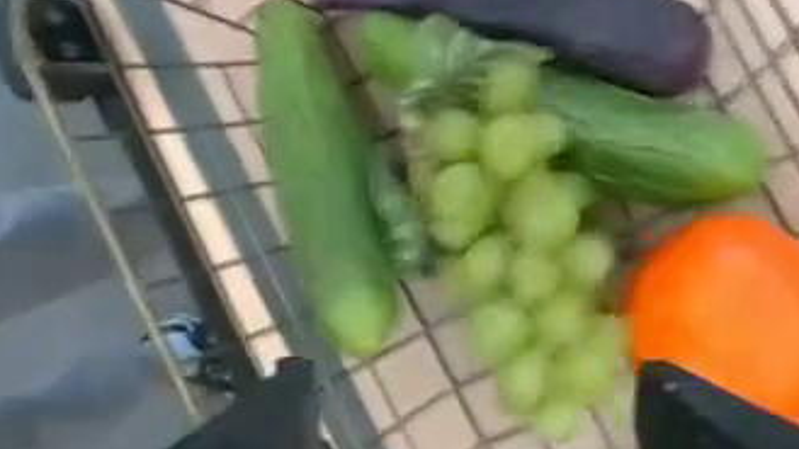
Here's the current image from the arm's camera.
> For the purple eggplant to come in line with the fixed gripper, does it have to move right? (yes/no)
no
> Straight-line check: does the orange tomato near <741, 319> lie within 0.38 m of the fingertips? (yes/no)
yes
> Which way, up or down in the image, would the orange tomato near <741, 319> have to slide to end up at the purple eggplant?
up
> do the fingertips undershoot the purple eggplant when the gripper goes 0.08 m forward? (yes/no)
yes
